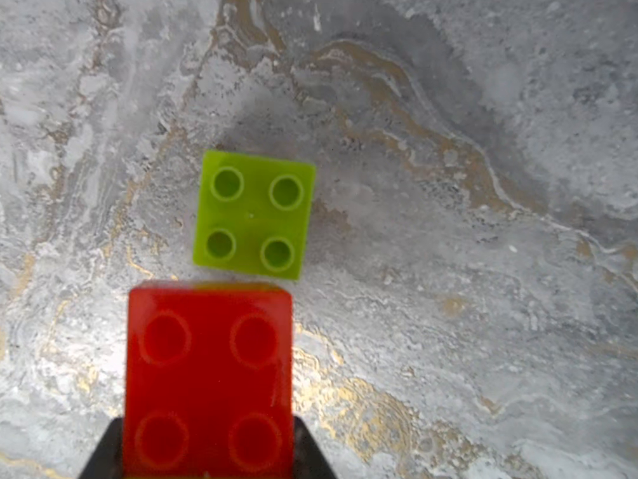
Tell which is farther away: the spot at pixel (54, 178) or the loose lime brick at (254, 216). The spot at pixel (54, 178)
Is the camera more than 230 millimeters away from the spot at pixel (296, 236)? No
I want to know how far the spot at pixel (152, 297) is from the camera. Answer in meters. 0.074 meters
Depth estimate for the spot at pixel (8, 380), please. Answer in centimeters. 15.3 centimeters
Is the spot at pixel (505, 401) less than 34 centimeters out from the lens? Yes
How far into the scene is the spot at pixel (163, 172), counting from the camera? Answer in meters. 0.149 meters
